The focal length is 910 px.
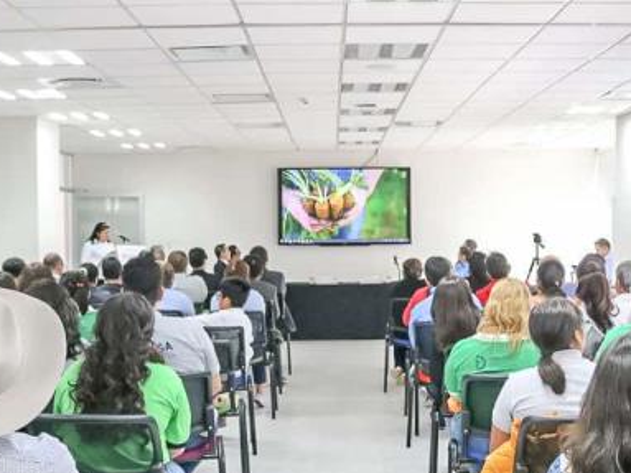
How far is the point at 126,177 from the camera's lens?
16.7 meters

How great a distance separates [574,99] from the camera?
10382 mm

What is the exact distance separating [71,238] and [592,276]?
42.3 ft

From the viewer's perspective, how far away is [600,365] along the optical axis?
2.05 m

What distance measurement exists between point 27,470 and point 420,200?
14.8m

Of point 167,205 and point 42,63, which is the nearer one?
point 42,63

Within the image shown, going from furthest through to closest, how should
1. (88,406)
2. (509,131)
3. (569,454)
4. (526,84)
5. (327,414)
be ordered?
(509,131)
(526,84)
(327,414)
(88,406)
(569,454)

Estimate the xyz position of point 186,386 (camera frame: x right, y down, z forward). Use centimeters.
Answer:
(-57, 66, 402)

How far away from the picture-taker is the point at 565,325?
328 centimetres

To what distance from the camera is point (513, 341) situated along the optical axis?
14.0 feet

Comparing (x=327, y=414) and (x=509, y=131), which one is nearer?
(x=327, y=414)

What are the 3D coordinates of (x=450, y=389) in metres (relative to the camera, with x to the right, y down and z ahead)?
(0.65, 0.74, 4.36)

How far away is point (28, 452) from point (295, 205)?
47.1 ft

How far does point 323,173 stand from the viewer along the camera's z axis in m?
16.4

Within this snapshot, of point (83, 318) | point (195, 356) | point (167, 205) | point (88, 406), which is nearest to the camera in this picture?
point (88, 406)

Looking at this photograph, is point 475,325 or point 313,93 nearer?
point 475,325

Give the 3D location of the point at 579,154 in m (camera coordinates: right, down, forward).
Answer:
(4.80, -1.50, 16.48)

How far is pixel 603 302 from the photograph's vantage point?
5228 mm

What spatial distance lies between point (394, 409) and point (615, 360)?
5.68 m

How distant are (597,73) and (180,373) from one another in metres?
5.94

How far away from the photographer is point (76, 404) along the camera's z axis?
3.19 m

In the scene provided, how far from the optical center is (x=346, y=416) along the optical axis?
24.0 feet

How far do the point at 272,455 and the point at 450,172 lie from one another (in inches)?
445
